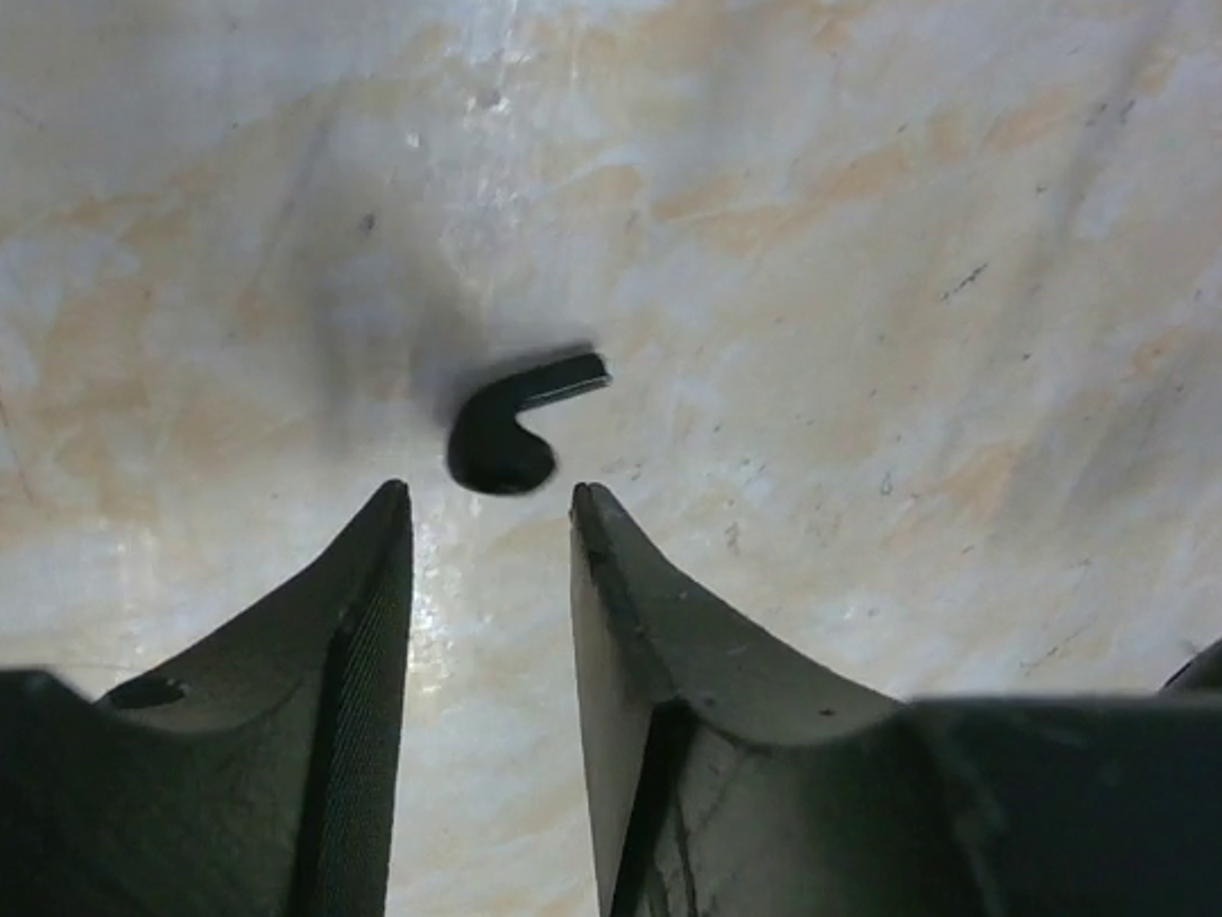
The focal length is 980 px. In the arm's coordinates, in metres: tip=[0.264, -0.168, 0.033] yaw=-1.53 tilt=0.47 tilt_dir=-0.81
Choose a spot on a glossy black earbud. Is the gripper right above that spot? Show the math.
Glossy black earbud: at (501, 460)
Where the gripper would land: (453, 441)
Error right in the picture: about 0.008 m
Error up in the picture: about -0.005 m
Picture right, in the arm's axes = (cos(yaw), sin(yaw)) = (cos(-1.53), sin(-1.53)) = (0.041, -0.999)
Picture up, in the arm's axes = (-sin(yaw), cos(yaw)) = (0.999, 0.041)
Move = error right * picture right + error up * picture up = 0.008 * (0.041, -0.999) + (-0.005) * (0.999, 0.041) = (-0.005, -0.008) m
Goal = tip + move = (0.264, -0.168) + (-0.005, -0.008) = (0.259, -0.176) m
Length of the move = sqrt((-0.005)^2 + (-0.008)^2) = 0.009 m
Lined up (within 0.02 m)? 0.009 < 0.02, so yes
